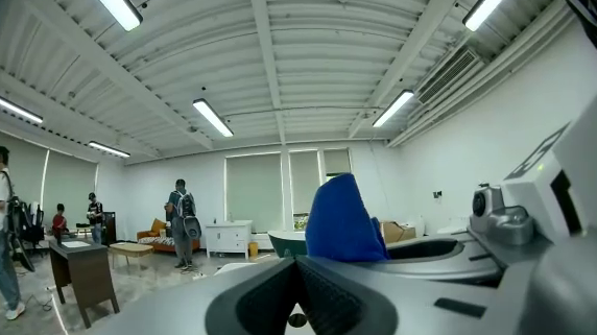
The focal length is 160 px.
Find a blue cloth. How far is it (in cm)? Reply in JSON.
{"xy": [340, 231], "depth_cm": 10.5}
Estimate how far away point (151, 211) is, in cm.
341.6
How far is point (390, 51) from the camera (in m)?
1.542
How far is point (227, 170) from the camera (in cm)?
393.2
